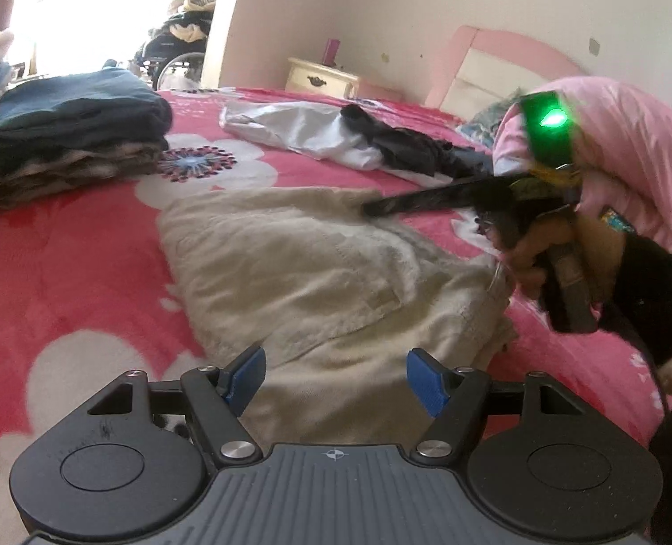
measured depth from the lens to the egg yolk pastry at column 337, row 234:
Not in view.
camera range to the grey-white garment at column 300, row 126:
58.0 centimetres.
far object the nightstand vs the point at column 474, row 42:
The nightstand.
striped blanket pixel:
Not in this picture.
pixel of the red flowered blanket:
column 69, row 272
